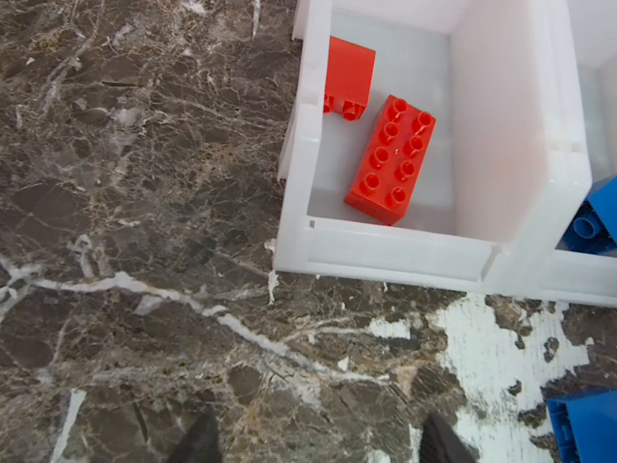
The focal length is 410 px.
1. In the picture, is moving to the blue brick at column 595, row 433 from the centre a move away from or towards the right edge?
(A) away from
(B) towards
(B) towards
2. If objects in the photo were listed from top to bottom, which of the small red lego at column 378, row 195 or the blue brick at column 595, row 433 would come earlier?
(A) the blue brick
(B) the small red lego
(B) the small red lego
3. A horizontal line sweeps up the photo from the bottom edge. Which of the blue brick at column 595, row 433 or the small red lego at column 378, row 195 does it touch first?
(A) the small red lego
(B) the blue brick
(B) the blue brick
